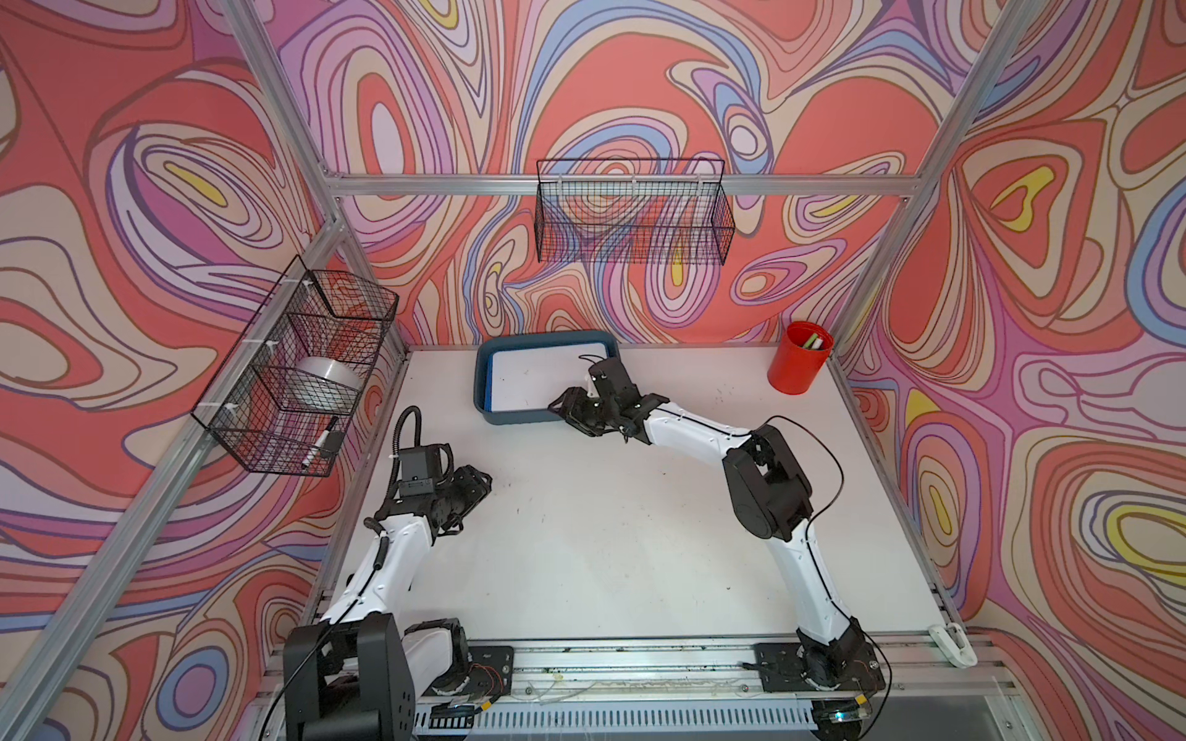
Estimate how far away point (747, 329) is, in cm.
123.3
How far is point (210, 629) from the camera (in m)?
0.647
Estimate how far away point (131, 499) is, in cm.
54.1
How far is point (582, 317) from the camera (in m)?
1.197
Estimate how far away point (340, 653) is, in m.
0.437
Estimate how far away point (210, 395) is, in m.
0.644
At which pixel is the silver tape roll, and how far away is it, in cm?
(334, 381), 70.8 cm
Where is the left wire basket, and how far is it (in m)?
(288, 387), 0.716 m
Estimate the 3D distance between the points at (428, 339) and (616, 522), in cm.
72.7
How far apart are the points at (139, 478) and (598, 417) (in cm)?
64.0
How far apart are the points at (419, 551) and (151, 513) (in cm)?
31.0
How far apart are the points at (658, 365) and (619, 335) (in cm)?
13.7
